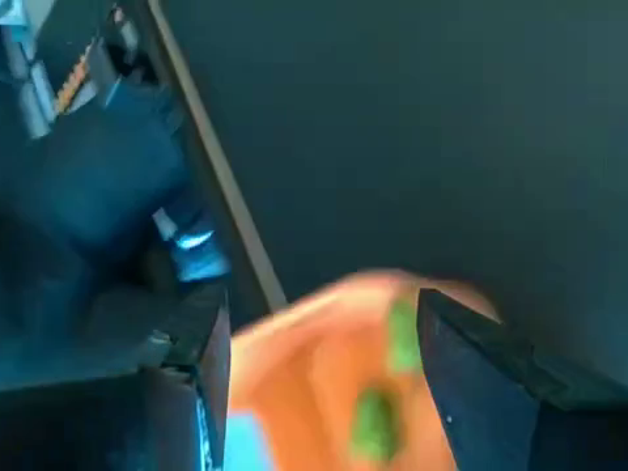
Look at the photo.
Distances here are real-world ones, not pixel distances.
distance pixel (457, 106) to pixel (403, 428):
17.1 centimeters
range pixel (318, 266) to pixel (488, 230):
10.8 centimeters
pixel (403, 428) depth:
22.8 centimeters
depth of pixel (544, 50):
19.0 centimeters
